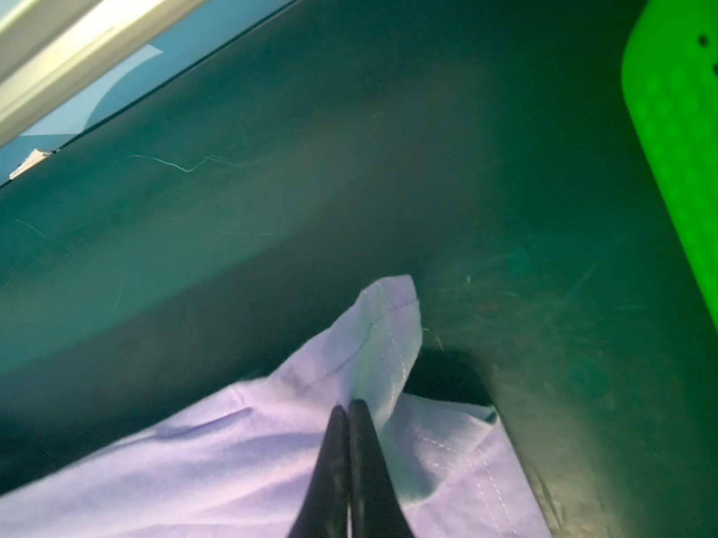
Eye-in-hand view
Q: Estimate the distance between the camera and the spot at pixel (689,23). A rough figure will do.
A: 80 mm.
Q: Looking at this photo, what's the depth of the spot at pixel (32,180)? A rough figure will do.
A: 199 mm.
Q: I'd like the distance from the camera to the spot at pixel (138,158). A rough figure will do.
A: 176 mm.
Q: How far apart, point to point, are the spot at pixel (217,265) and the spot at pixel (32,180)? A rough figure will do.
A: 166 mm.
